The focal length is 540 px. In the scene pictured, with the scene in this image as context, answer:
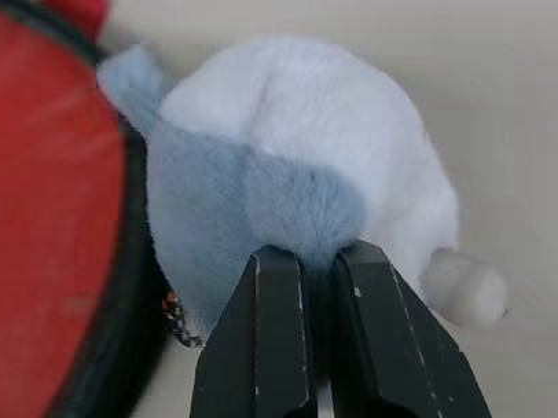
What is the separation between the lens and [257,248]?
0.10m

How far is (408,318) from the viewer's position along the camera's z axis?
7.2 centimetres

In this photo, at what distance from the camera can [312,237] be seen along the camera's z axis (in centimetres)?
8.9

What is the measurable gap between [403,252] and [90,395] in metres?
0.09

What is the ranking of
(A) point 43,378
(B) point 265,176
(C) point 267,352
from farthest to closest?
(A) point 43,378 → (B) point 265,176 → (C) point 267,352

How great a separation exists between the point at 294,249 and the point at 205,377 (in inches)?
1.26

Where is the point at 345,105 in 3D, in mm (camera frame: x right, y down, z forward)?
(12, -20, 103)

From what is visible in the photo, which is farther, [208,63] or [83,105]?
[83,105]

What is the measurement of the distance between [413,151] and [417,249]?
2.1 centimetres

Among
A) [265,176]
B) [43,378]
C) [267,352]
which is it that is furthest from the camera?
[43,378]

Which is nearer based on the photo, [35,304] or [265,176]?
[265,176]

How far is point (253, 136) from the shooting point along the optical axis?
0.10 metres

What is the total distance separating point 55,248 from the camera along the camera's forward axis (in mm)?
154

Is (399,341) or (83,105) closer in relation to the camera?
(399,341)

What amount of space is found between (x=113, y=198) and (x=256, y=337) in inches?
3.94

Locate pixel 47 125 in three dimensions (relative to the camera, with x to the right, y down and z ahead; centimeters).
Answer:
(-7.2, -2.6, 16.4)

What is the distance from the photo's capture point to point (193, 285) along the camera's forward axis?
0.352 feet

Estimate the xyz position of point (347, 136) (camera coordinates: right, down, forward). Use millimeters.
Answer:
(12, -13, 96)

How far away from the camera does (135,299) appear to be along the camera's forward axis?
14.8 cm

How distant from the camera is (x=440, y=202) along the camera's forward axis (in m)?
0.13

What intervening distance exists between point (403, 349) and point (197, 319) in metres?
0.05

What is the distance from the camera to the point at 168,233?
110 millimetres

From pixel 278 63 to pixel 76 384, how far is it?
3.92 inches
